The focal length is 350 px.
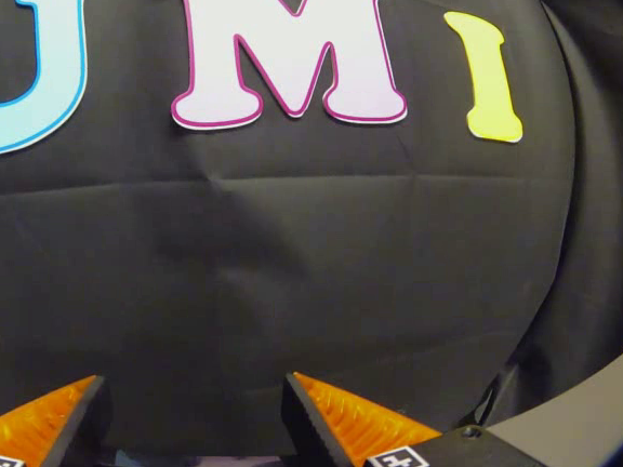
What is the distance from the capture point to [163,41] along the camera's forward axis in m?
0.358

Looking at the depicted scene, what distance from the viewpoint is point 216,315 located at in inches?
18.54

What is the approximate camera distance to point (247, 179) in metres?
0.439

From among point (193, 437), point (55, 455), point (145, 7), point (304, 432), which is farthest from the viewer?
point (193, 437)

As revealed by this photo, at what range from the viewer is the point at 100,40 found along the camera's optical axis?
32.7 cm

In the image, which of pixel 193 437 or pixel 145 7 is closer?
pixel 145 7

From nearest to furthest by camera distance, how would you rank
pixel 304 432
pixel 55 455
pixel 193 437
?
pixel 55 455 → pixel 304 432 → pixel 193 437

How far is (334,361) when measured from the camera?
0.552 metres

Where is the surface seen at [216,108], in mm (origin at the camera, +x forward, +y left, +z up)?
(403, 108, 179)

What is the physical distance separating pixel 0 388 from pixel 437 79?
0.952 metres

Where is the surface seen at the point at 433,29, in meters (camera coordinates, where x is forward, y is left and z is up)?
(0.486, -0.245, 0.384)

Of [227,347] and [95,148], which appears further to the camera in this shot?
[227,347]

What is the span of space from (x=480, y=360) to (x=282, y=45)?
750mm

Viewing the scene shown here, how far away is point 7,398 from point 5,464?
0.611 meters

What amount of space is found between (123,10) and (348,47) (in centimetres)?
31.3

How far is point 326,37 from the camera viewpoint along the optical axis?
42.9 centimetres

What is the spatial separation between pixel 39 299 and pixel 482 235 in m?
0.729

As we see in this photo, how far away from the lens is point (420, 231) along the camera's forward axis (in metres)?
0.547

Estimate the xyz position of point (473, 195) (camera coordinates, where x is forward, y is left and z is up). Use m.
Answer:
(0.569, -0.287, 0.073)

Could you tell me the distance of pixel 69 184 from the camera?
0.361 m

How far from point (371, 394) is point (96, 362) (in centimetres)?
47.7

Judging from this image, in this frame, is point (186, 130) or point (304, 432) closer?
point (304, 432)

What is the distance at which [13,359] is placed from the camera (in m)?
0.376
